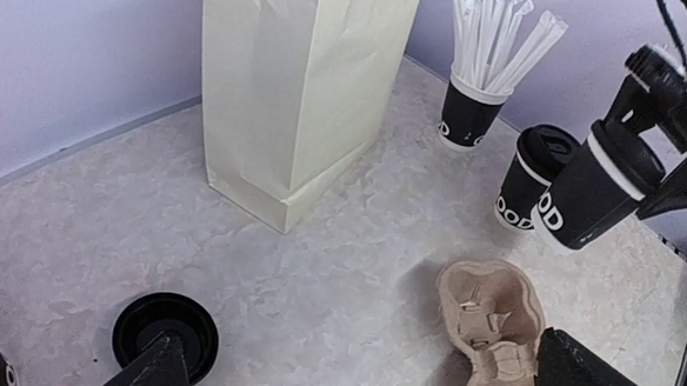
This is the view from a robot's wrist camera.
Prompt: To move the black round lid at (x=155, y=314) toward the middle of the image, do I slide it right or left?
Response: Right.

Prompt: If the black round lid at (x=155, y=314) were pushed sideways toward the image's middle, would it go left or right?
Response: Right.

